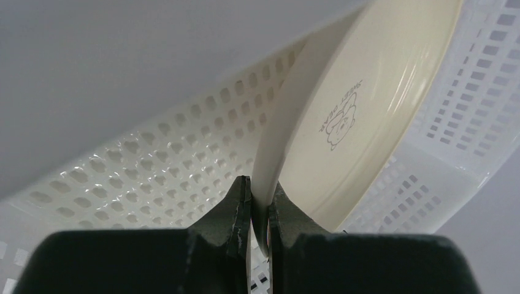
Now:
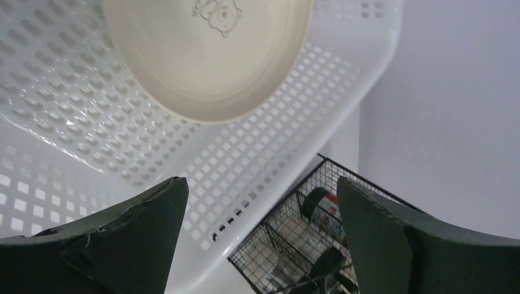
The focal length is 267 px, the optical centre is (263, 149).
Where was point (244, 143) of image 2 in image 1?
hidden
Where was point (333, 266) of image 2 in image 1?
out of view
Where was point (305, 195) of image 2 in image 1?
hidden
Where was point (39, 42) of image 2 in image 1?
[149, 119]
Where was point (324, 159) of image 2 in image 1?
hidden
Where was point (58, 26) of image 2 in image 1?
[174, 104]
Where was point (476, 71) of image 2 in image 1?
out of view
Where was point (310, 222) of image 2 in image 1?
out of view
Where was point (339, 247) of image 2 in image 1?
out of view
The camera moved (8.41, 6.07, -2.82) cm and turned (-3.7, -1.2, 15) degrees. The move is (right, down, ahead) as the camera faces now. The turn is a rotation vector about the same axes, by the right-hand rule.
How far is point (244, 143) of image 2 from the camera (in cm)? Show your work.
Same point in image 1: hidden, so can't triangulate
Estimated depth ≈ 28.1 cm
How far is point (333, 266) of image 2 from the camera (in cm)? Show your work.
Same point in image 1: out of view, so can't triangulate
Estimated depth ≈ 39.2 cm
